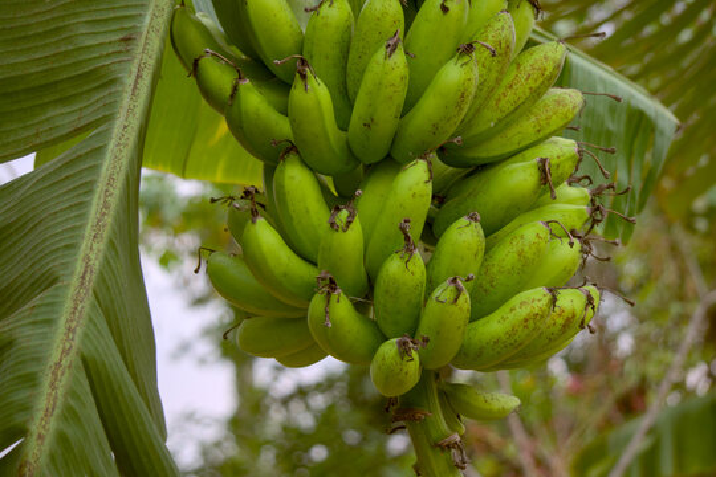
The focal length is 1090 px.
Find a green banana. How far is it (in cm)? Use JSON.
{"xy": [509, 186], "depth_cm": 82.4}
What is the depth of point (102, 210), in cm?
83.5
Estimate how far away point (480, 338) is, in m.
0.779
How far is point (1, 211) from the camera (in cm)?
88.4
